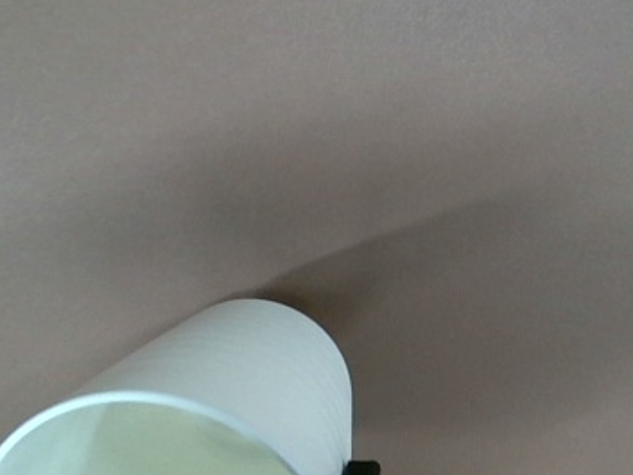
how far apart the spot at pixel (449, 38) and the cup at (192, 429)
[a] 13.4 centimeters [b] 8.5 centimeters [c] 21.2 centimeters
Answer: [a] 13.4 centimeters
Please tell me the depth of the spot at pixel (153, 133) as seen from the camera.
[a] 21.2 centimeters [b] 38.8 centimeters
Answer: [a] 21.2 centimeters
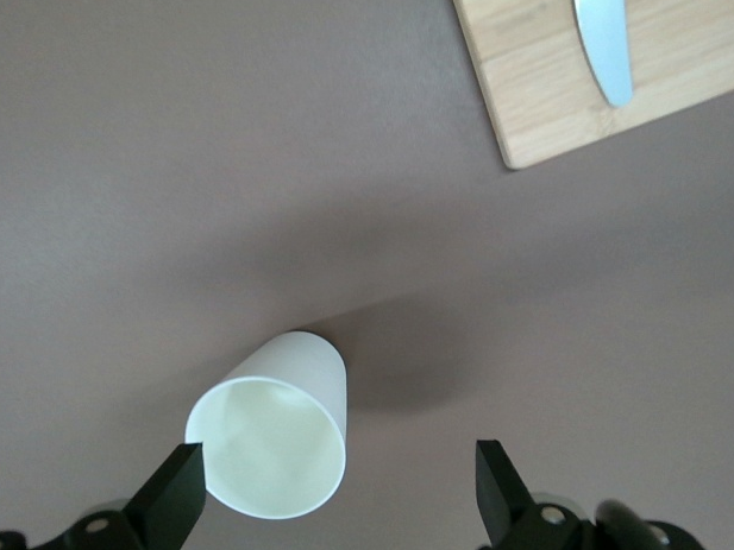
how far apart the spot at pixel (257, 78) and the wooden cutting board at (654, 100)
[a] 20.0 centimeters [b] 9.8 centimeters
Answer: [a] 20.0 centimeters
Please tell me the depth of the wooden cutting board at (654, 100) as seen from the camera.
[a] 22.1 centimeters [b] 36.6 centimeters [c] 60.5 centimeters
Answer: [a] 22.1 centimeters
